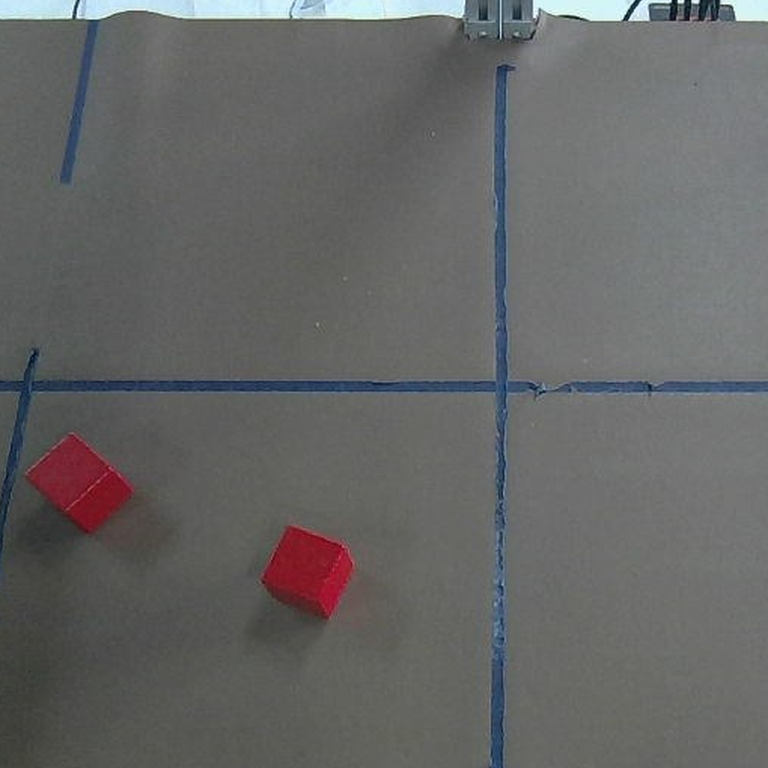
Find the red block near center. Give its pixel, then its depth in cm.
(307, 569), 78.6 cm
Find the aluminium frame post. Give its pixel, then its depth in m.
(497, 6), 0.993 m
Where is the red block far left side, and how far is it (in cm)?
(91, 491), 81.6 cm
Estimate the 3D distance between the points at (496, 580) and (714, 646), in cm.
17.8
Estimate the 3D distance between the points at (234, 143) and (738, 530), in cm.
58.6
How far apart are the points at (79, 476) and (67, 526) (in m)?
0.06
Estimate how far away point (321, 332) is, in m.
0.92
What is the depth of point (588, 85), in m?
1.02
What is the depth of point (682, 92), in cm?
101.4
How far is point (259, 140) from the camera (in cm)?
98.5
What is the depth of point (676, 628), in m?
0.82
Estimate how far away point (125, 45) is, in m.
1.01
